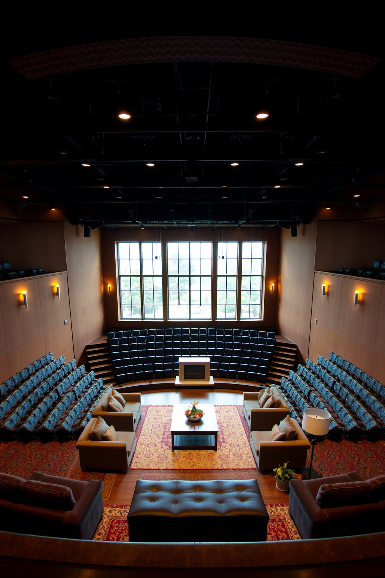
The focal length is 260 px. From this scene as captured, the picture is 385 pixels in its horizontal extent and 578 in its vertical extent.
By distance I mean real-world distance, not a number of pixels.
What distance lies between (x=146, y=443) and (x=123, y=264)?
322 inches

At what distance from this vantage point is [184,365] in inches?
340

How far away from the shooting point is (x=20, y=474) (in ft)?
14.4

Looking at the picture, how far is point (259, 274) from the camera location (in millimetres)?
12195

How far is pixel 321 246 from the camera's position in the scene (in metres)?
8.77

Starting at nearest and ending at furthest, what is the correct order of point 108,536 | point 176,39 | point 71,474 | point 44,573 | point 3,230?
point 44,573
point 176,39
point 108,536
point 71,474
point 3,230

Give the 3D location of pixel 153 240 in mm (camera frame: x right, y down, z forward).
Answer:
(-1743, -2181, 11875)

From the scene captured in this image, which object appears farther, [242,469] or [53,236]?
[53,236]

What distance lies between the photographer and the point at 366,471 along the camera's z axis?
444cm

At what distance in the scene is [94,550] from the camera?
3.95 ft

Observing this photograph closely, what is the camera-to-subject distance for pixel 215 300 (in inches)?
477

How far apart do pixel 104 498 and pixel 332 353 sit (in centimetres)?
675

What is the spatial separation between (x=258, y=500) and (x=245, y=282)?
949 centimetres

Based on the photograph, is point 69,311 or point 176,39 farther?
point 69,311

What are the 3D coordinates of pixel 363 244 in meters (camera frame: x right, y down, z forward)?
(5.71, -1.49, 8.80)

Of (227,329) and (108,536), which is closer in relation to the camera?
(108,536)

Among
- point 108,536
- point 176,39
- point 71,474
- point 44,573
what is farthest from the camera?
point 71,474

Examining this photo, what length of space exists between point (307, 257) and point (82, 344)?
8950 millimetres

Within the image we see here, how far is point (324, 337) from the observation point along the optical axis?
8438 mm

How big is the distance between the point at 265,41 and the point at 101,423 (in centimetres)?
575

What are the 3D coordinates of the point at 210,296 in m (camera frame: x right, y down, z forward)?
(0.82, 0.37, 12.24)

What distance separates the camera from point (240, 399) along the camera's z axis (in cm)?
801

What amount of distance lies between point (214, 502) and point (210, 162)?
473 cm
